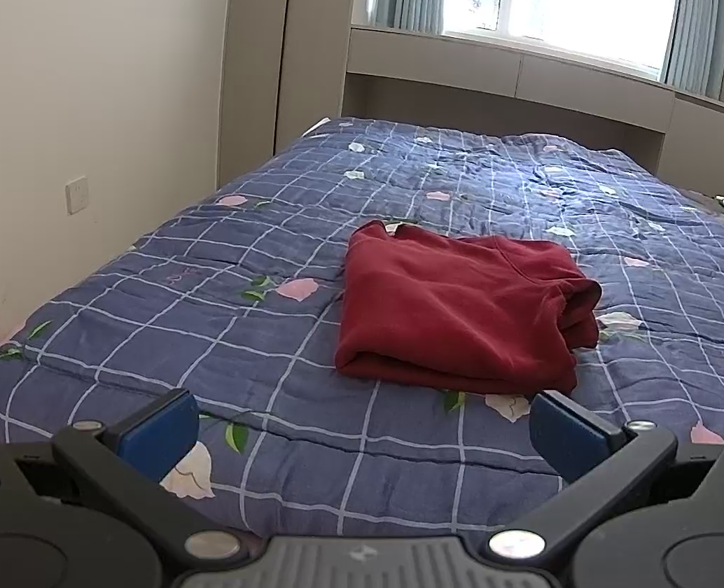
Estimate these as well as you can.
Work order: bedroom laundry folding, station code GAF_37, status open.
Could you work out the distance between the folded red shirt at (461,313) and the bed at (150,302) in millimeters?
Just about 281 mm.

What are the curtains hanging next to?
The bright window

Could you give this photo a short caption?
A folded red garment rests on a blue checked bedspread in front of a robot gripper.

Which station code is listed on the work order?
The station code listed is GAF_37.

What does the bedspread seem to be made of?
Quilted fabric

